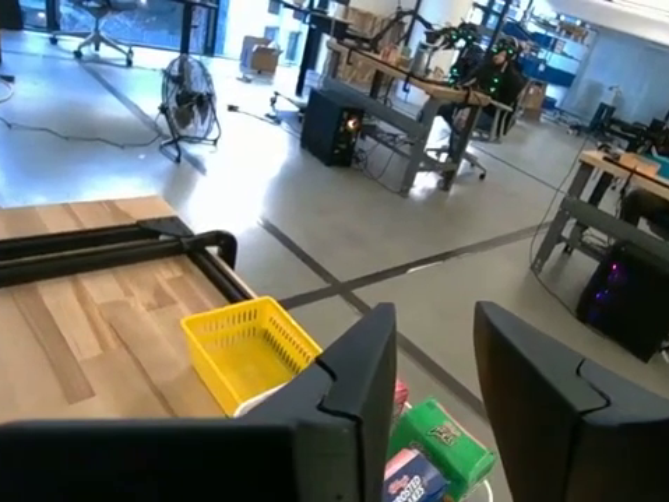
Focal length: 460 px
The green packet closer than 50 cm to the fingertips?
Yep
